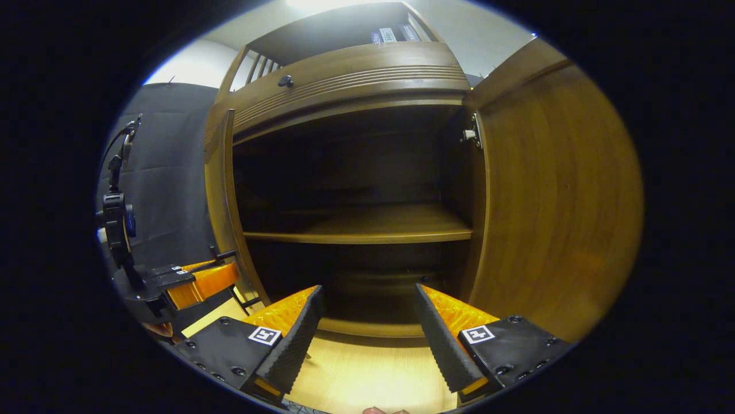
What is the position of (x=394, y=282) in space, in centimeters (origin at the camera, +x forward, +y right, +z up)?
(57.8, 8.7, -27.3)

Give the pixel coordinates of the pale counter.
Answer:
(367, 368)

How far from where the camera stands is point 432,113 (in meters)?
0.272

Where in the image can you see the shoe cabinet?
(344,63)

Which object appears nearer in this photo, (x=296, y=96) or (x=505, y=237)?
(x=505, y=237)

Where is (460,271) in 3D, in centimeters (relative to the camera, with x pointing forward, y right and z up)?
(31.1, 18.1, -13.4)

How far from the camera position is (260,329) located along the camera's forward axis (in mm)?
64

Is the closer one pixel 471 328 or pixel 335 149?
pixel 471 328

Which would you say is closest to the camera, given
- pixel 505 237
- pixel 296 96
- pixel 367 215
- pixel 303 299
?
pixel 303 299

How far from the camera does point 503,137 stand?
13.9 cm

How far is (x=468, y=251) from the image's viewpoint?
0.271m

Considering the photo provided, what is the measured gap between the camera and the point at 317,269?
690 millimetres

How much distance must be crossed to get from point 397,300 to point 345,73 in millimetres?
622

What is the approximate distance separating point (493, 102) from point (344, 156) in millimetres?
528

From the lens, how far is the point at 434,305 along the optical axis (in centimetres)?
10.5

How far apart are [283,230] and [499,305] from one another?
1.372ft

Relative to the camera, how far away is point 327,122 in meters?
0.287

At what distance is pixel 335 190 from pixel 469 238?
19.61 inches

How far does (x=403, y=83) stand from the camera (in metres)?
0.203
